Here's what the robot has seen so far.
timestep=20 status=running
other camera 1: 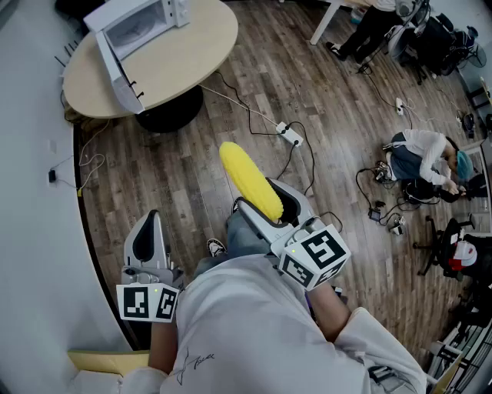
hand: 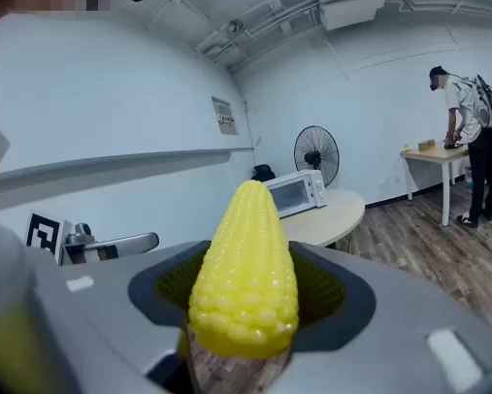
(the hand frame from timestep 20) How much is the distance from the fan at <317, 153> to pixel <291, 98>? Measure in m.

1.1 m.

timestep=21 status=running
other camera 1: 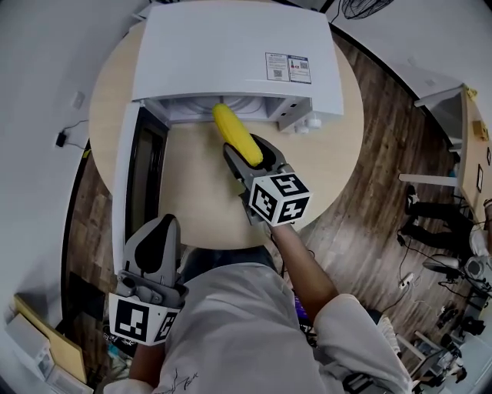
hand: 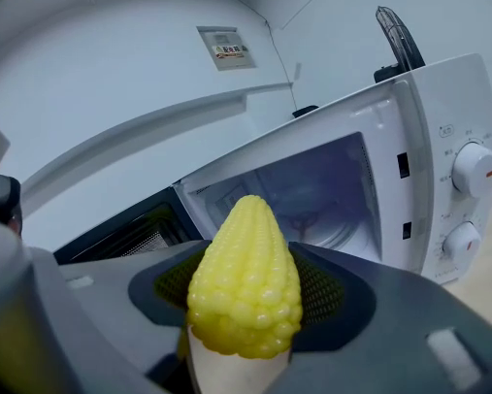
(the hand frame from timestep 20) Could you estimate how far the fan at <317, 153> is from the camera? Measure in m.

1.6 m.

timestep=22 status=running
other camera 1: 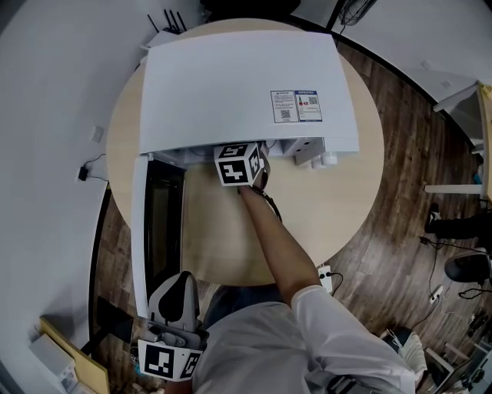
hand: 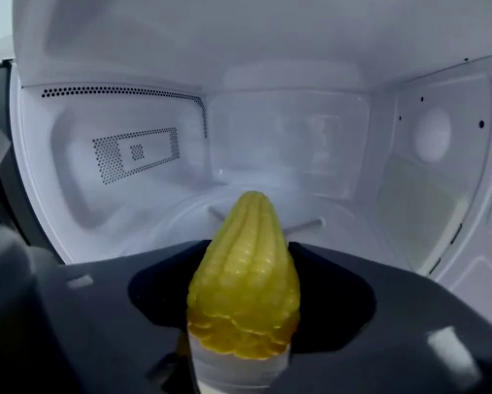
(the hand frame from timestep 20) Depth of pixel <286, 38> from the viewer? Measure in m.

1.5 m.

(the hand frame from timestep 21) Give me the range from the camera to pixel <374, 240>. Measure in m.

0.2 m.

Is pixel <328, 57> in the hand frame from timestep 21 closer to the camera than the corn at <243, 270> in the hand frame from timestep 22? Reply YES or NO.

NO.

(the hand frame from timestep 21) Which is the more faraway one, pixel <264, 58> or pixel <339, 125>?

Pixel <264, 58>.

